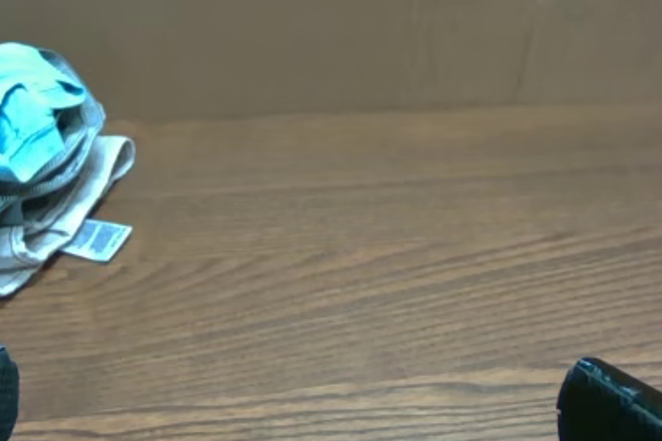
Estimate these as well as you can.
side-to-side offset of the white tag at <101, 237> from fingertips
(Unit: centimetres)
Just about 13.8cm left.
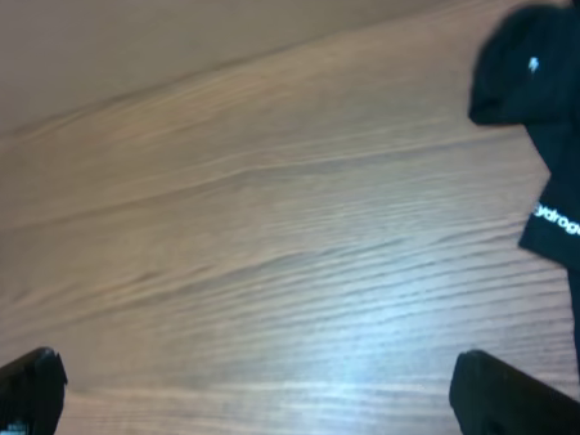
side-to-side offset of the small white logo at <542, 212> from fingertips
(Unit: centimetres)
Just about 23.4cm right.
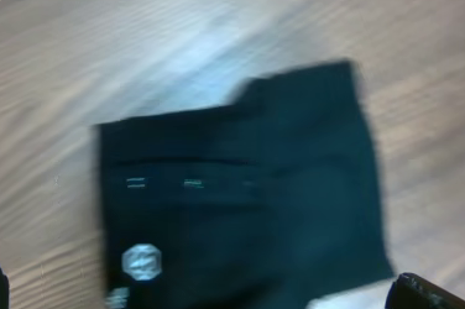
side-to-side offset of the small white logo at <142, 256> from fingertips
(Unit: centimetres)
Just about 4.6cm left.
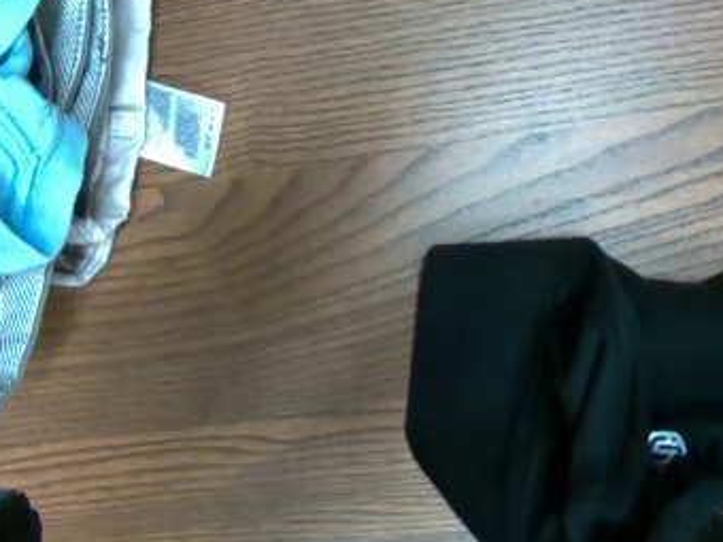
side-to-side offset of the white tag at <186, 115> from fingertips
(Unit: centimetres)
Just about 8.8cm left.
